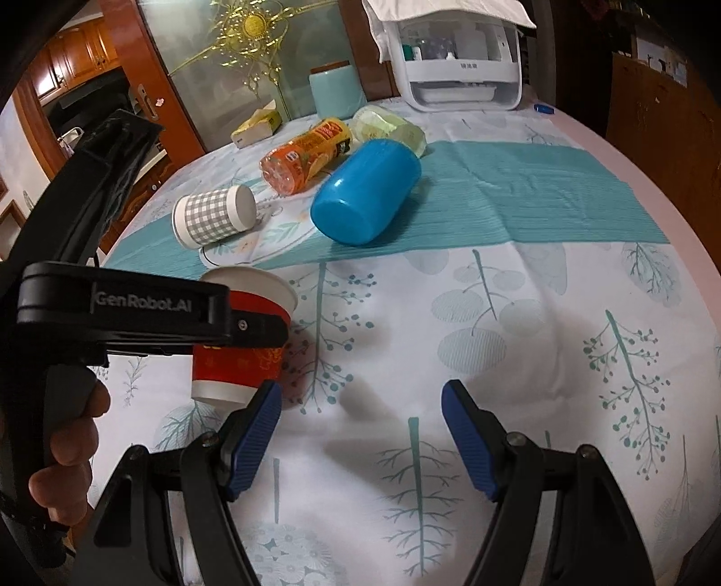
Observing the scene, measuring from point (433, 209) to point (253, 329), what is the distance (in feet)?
0.649

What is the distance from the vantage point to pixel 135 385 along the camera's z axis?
0.203 metres

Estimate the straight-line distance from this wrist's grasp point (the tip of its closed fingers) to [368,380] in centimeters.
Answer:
3.6

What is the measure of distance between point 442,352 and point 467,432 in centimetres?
8.1

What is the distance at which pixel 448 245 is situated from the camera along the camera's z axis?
0.214 m

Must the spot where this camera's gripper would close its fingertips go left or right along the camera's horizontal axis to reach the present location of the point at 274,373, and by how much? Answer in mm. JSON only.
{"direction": "left", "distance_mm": 51}

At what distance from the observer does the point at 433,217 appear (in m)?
0.237

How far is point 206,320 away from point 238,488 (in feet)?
0.184

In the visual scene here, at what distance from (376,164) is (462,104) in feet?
1.307

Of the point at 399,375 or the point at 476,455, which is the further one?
the point at 399,375

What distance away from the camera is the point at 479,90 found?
1.241 feet

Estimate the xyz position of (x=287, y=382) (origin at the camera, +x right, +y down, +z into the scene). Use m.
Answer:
(-0.049, 0.048, 0.176)

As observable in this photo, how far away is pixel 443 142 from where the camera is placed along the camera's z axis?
332mm

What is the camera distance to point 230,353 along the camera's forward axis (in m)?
0.133

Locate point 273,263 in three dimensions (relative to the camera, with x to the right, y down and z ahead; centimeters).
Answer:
(-8.2, -4.4, 24.7)

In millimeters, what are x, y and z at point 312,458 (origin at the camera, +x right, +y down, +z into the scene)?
(-29, 86, 143)

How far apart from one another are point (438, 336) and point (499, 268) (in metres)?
0.077

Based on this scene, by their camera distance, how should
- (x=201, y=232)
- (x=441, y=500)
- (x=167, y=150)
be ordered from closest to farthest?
(x=441, y=500) < (x=201, y=232) < (x=167, y=150)

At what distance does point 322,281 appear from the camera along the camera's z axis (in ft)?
0.726

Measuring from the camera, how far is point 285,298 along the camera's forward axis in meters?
0.163

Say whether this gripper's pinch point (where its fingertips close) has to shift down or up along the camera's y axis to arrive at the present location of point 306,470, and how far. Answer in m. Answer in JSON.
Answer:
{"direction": "down", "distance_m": 0.057}

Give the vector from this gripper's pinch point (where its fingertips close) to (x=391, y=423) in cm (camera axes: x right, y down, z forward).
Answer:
(1.6, 2.8, 1.7)

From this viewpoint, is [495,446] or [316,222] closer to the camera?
[495,446]

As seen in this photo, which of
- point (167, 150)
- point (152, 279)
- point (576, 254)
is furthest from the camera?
point (167, 150)

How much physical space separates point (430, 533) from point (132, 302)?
0.540 feet

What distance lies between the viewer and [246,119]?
613 mm
